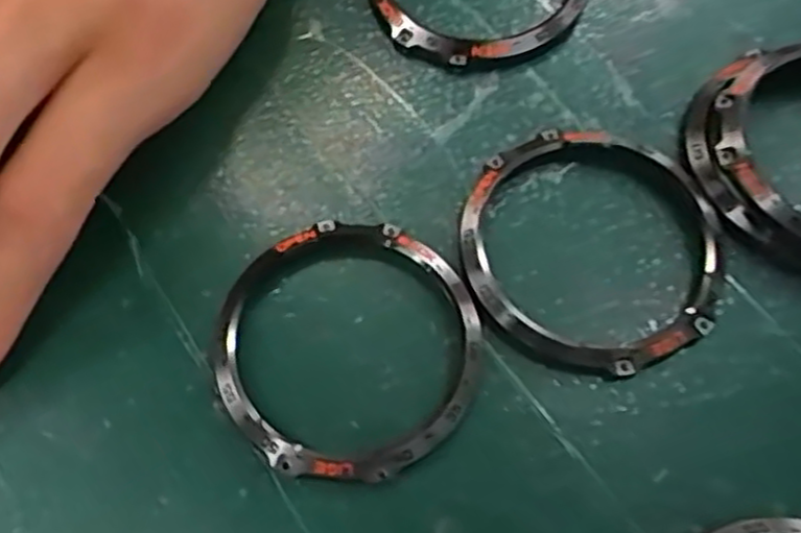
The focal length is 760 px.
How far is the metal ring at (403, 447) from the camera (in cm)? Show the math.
Edges: (209, 354), (482, 354)
Physical size ~ 4.8 cm
Apparent size = 482 - 209 = 273 px
Depth = focal length * physical size / apparent size = 760 * 4.8 / 273 = 13.4 cm
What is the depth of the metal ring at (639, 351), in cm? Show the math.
Edges: (459, 256), (722, 256)
Physical size ~ 4.8 cm
Apparent size = 722 - 459 = 263 px
Depth = focal length * physical size / apparent size = 760 * 4.8 / 263 = 13.9 cm
